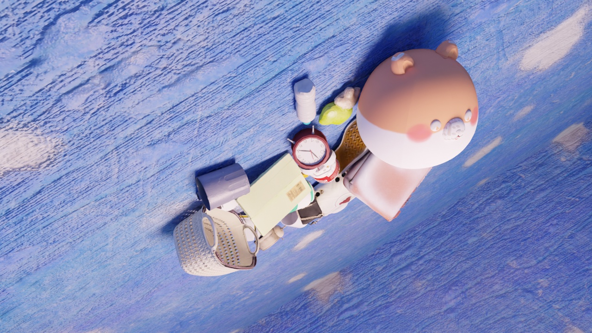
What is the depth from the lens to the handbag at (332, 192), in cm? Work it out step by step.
Opposite edges: (320, 210), (354, 195)
Real size across the line of sight ≈ 12.0 cm
Size in pixels = √((354 - 320)² + (210 - 195)²) = 37 px
Focal length ≈ 420 px
Depth = focal length × real size / size in pixels = 420 × 12.0 / 37 = 136.2 cm
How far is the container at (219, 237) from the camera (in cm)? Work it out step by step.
Opposite edges: (176, 252), (256, 252)
Real size across the line of sight ≈ 21.6 cm
Size in pixels = 256 - 176 = 80 px
Depth = focal length × real size / size in pixels = 420 × 21.6 / 80 = 113.4 cm
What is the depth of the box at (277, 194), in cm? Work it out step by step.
Opposite edges: (249, 216), (300, 169)
Real size across the line of sight ≈ 18.0 cm
Size in pixels = √((300 - 249)² + (216 - 169)²) = 69 px
Depth = focal length × real size / size in pixels = 420 × 18.0 / 69 = 109.6 cm
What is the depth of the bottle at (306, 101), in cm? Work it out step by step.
Opposite edges: (303, 79), (308, 124)
Real size across the line of sight ≈ 9.8 cm
Size in pixels = √((308 - 303)² + (124 - 79)²) = 45 px
Depth = focal length × real size / size in pixels = 420 × 9.8 / 45 = 91.5 cm
